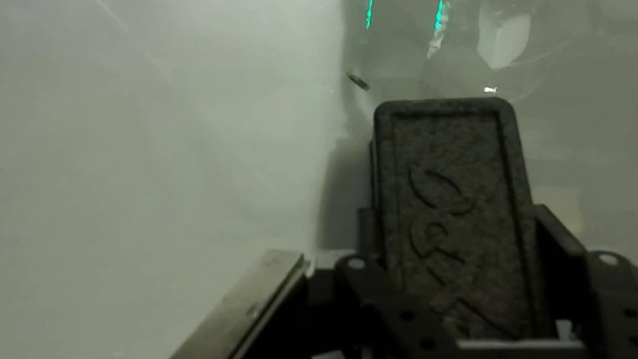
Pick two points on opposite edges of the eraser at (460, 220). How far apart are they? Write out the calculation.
Actual size ≈ 5.1 cm
Endpoints: (375, 236), (533, 207)
Size in the image = √((533 - 375)² + (236 - 207)²) = 161 px
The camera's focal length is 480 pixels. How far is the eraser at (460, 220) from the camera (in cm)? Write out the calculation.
Depth = focal length · actual size / size in the image = 480 · 5.1 / 161 = 15.2 cm
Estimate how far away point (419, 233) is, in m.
0.15
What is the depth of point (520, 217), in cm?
15.0
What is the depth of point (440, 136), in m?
0.17
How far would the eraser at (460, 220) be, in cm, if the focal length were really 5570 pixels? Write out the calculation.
Depth = focal length · actual size / size in the image = 5570 · 5.1 / 161 = 176.4 cm
